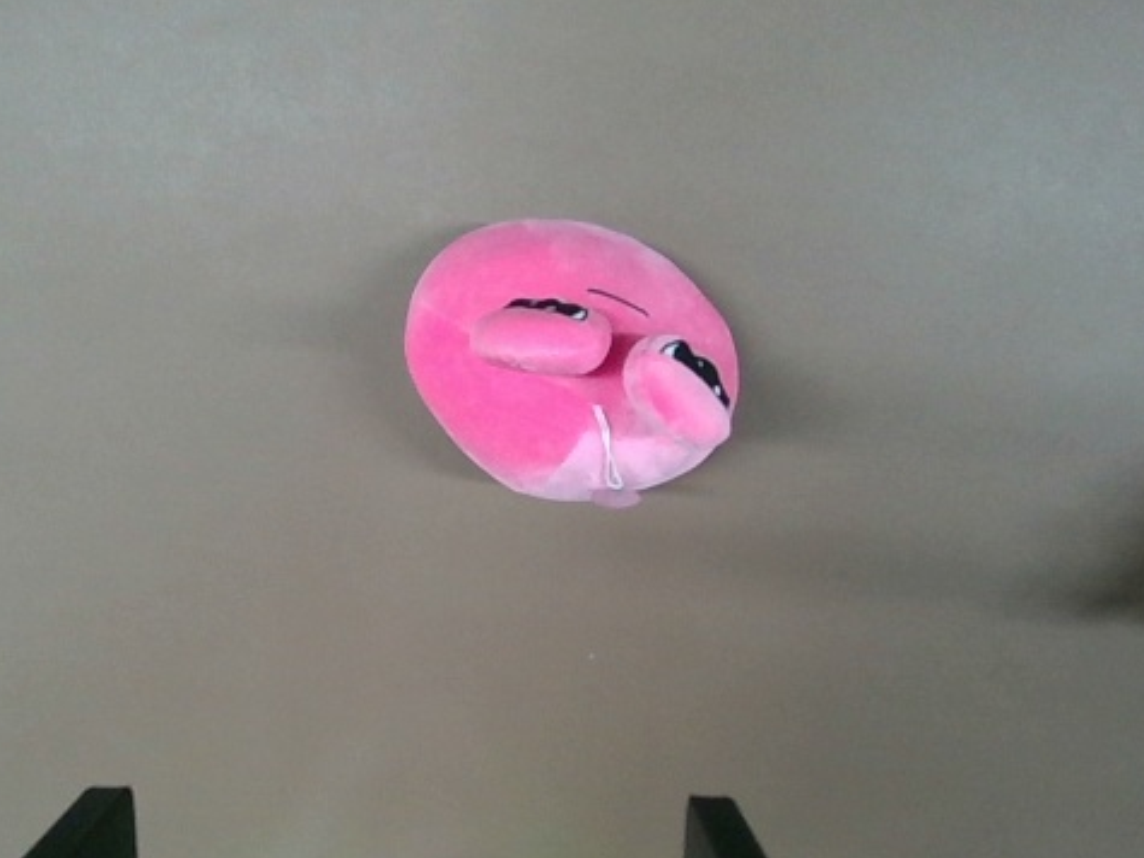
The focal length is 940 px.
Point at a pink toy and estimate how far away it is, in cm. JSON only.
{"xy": [572, 360], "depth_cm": 40.7}
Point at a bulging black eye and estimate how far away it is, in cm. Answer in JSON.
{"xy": [673, 348], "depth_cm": 42.5}
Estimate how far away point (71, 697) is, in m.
0.69
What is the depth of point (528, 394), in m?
0.46
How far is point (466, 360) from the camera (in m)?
0.47
